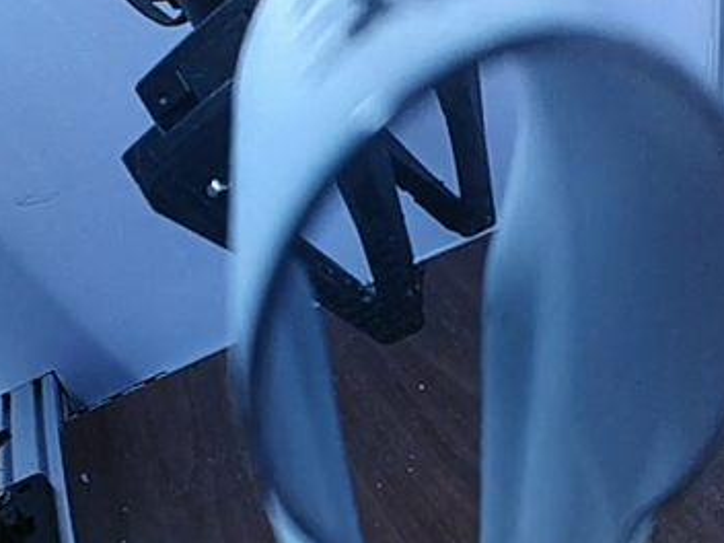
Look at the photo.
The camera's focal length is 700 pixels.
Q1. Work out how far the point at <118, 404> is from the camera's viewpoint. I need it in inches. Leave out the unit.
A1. 19.0

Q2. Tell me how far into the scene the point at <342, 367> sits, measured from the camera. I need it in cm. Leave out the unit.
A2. 46.6

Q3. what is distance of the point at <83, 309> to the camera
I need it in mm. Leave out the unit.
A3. 517

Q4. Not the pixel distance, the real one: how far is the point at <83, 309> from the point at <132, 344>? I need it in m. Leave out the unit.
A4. 0.050

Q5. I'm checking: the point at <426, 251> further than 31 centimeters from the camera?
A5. Yes.

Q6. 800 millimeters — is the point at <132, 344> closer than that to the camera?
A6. Yes.

